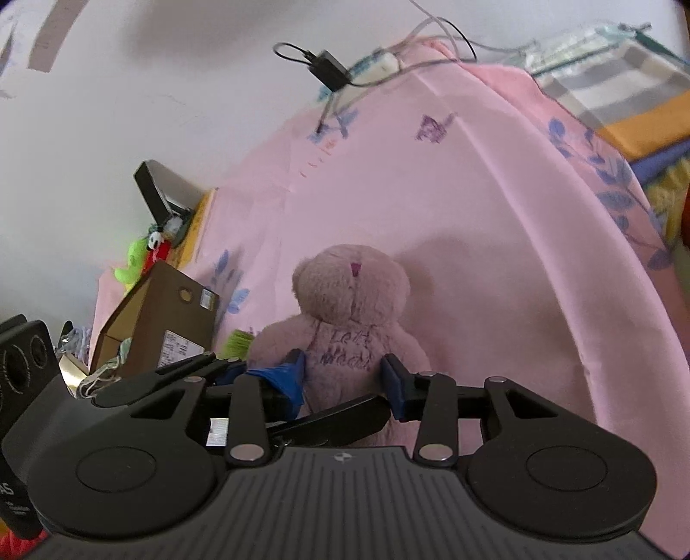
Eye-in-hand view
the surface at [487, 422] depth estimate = 0.080 meters
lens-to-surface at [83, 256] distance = 0.833 meters
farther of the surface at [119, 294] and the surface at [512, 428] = the surface at [119, 294]
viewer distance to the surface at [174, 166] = 0.659 meters
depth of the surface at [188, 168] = 0.671 meters
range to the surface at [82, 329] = 0.899 meters
